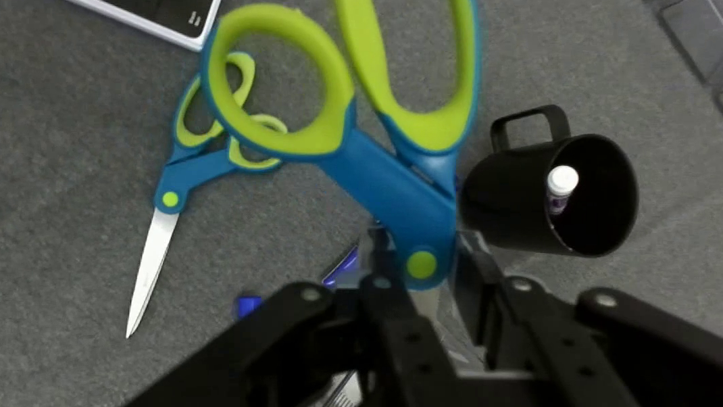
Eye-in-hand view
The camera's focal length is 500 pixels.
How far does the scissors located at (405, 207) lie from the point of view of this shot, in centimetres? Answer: 15.8 cm
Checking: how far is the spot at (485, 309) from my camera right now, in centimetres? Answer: 13.9 cm
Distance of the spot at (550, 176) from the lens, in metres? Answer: 0.288 m
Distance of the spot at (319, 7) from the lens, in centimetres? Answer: 37.7 cm
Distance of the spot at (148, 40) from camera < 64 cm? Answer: yes
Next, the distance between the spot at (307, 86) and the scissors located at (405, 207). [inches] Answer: 9.4 in
